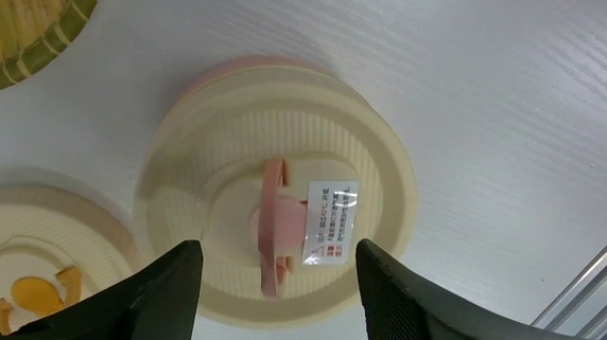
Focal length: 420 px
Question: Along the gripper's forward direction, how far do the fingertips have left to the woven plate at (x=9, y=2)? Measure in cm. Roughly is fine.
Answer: Approx. 9 cm.

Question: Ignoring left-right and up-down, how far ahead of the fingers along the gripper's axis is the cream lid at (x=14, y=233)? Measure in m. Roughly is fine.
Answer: Approx. 0.04 m.

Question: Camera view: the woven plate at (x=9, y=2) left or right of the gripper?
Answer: Left.

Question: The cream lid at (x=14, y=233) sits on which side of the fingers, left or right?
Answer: Left.

